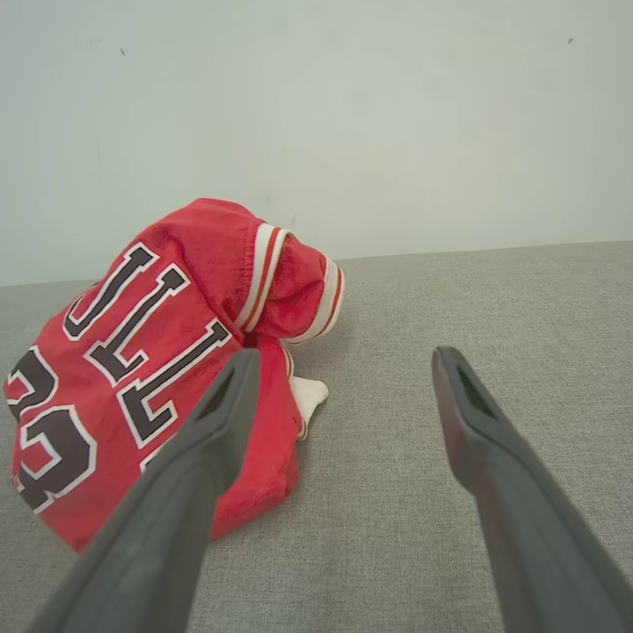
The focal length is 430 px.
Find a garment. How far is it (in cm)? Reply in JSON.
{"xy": [149, 368], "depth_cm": 20.4}
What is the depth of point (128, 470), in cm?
19.8
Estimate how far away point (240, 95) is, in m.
0.570
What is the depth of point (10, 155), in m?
0.623
